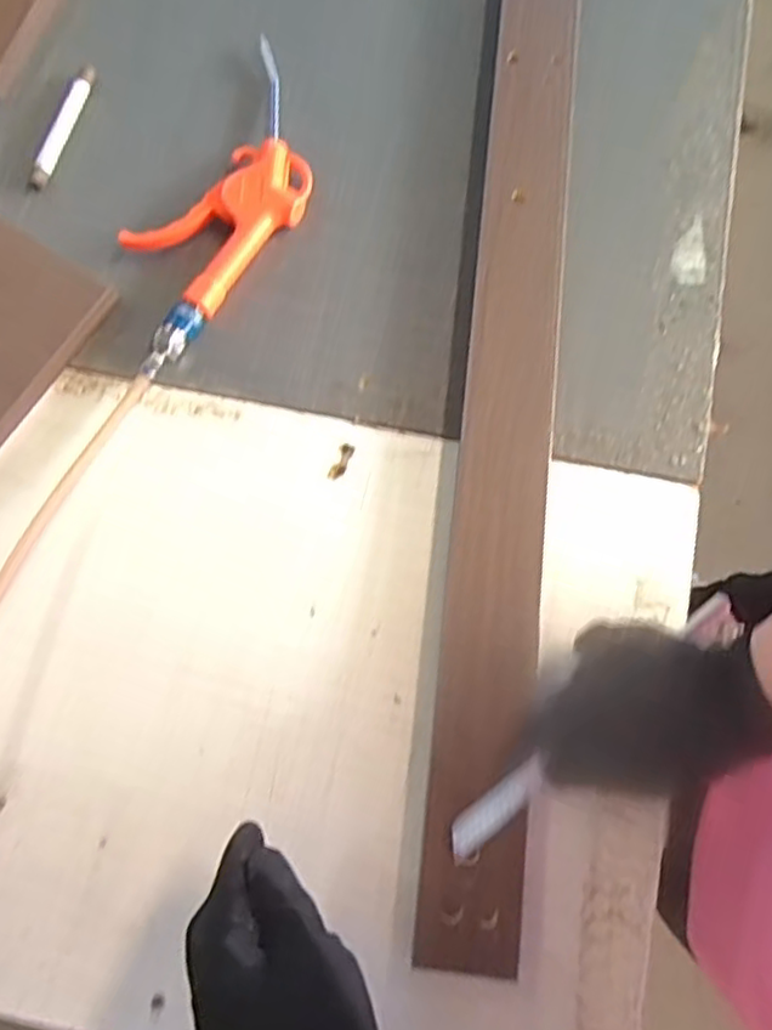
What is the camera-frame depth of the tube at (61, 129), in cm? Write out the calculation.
Edges: (91, 67), (33, 188)
True span parallel to the image plane ≈ 10.4 cm
Span in the image = √((91 - 33)² + (188 - 67)²) = 134 px
Focal length ≈ 750 px
Depth = focal length × true span / span in the image = 750 × 10.4 / 134 = 58.2 cm
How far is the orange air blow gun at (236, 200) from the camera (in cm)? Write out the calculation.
Edges: (263, 35), (137, 376)
True span parallel to the image plane ≈ 26.8 cm
Span in the image = √((263 - 137)² + (376 - 35)²) = 364 px
Depth = focal length × true span / span in the image = 750 × 26.8 / 364 = 55.2 cm
